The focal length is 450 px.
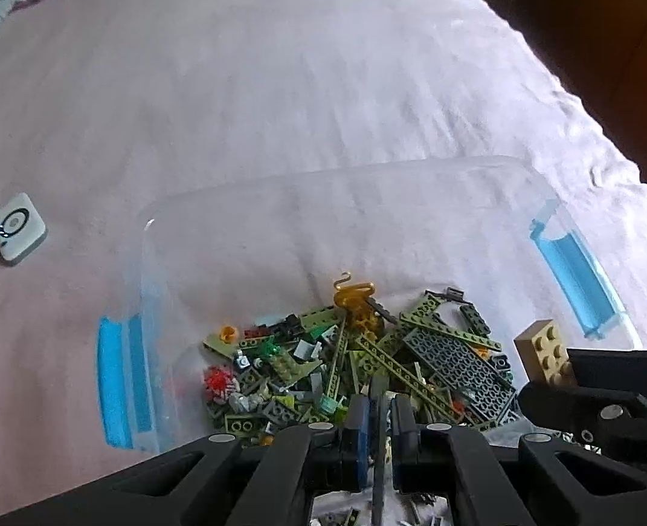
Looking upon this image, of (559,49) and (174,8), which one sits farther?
(559,49)

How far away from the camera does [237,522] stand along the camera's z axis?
0.064 m

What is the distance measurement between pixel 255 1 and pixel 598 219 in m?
0.752

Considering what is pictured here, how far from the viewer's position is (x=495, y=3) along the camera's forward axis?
4.851 ft

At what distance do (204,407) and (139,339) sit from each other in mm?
106

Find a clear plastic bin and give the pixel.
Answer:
(348, 175)

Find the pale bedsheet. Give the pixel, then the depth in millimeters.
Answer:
(282, 84), 607 millimeters

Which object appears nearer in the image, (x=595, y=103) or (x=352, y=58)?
(x=352, y=58)

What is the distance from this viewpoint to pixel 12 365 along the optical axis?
344 mm

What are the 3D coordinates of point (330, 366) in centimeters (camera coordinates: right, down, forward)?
(0.4, 7.7, 33.4)

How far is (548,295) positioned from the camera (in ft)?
1.335

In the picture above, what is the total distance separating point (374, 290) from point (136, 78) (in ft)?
1.714

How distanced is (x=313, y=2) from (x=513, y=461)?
3.022ft

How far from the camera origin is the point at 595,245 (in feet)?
1.477

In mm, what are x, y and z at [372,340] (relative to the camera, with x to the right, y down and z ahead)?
(38, 61, 352)

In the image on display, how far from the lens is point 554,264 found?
294 millimetres

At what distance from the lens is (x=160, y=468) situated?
3.24 inches

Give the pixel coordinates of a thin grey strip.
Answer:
[377, 465]

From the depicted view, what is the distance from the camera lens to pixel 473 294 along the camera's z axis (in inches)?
16.03

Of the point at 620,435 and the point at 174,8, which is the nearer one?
the point at 620,435
